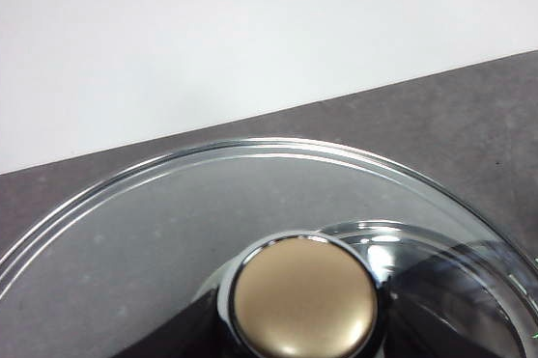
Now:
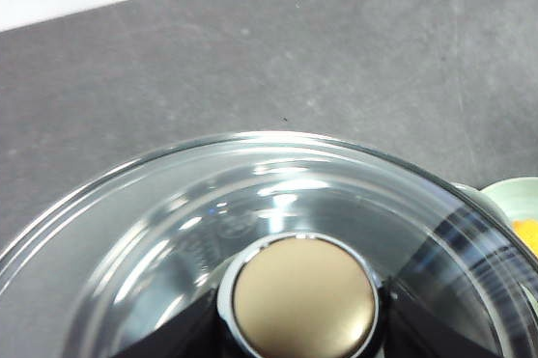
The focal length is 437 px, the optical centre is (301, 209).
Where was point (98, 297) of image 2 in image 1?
hidden
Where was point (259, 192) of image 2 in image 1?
[361, 227]
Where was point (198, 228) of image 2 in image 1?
hidden
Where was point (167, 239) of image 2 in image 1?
hidden
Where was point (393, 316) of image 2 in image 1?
on the gripper
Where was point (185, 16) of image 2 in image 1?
[294, 129]
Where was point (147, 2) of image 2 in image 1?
[266, 119]
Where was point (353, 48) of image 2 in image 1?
[422, 153]
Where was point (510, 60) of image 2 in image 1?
out of view
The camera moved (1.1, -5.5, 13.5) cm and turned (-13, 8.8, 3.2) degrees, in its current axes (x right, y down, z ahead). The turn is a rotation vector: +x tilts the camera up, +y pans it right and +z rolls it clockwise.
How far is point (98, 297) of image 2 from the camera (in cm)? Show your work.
In image 1: hidden, so can't triangulate
Depth by eye ≈ 17.1 cm
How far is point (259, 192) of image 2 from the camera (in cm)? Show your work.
In image 1: (361, 227)
Lens distortion: small
Without the rotation = (361, 227) rotated by (13, -8.8, -3.2) degrees = (292, 125)
Shift in y = 125 - 192 = -67 px
Pixels from centre = 125 - 209 = -84 px
Depth = (focal length * move down - pixels from centre * move ahead) / shift = (437 * (-5.5) - (-84) * 13.5) / (-67) = (-2403.5 - (-1134)) / (-67) = -1269.5 / (-67) = 18.9 cm
